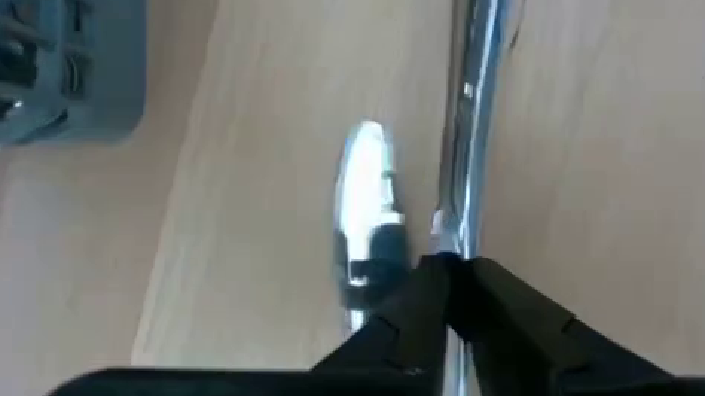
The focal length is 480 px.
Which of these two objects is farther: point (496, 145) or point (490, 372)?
point (496, 145)

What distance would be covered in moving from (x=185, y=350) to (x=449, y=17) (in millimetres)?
107

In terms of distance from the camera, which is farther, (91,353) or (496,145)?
(91,353)

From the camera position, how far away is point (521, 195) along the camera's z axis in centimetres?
10.9

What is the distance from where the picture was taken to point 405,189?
0.113 metres

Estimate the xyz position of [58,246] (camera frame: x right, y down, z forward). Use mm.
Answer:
(-77, 13, 135)

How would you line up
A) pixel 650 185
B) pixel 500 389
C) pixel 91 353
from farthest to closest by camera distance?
pixel 91 353 > pixel 650 185 > pixel 500 389

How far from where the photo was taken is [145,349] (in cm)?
13.2

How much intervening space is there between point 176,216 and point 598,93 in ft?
0.355

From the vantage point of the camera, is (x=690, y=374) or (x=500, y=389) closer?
(x=500, y=389)

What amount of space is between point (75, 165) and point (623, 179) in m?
0.138

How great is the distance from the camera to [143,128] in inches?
5.05

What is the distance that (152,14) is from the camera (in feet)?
0.413

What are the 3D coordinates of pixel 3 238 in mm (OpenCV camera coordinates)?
(-93, 11, 138)

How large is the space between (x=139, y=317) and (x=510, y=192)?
101 mm

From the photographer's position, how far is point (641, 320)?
0.355 feet

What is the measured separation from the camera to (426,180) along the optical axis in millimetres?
111

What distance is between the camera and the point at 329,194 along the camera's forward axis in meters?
0.119

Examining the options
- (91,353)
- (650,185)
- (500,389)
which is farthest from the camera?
(91,353)

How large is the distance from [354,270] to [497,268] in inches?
1.34

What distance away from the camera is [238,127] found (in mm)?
123

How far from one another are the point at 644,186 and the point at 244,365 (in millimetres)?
108

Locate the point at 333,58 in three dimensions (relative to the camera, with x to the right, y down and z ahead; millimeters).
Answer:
(-4, -34, 118)
